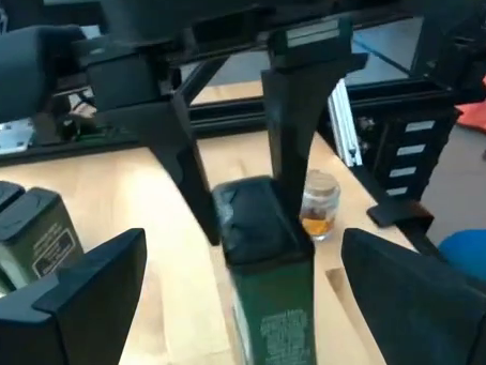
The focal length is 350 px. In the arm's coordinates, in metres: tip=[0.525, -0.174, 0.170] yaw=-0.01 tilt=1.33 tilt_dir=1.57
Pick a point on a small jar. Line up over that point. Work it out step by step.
Small jar: pixel (322, 189)
Going straight down, the gripper lands at: (242, 273)
Error right in the picture ≈ 0.081 m
Error up in the picture ≈ 0.169 m
Picture right, in the arm's axes = (cos(yaw), sin(yaw)) = (cos(-0.01), sin(-0.01)) = (1.000, -0.010)
Picture up, in the arm's axes = (-sin(yaw), cos(yaw)) = (0.010, 1.000)
Move = error right × picture right + error up × picture up = 0.081 × (1.000, -0.010) + 0.169 × (0.010, 1.000) = (0.083, 0.168) m
Goal = tip + move = (0.525, -0.174) + (0.083, 0.168) = (0.608, -0.006) m
Distance to move = √(0.083² + 0.168²) = 0.187 m
Already lined up (within 0.02 m)? 0.187 ≥ 0.02, so no
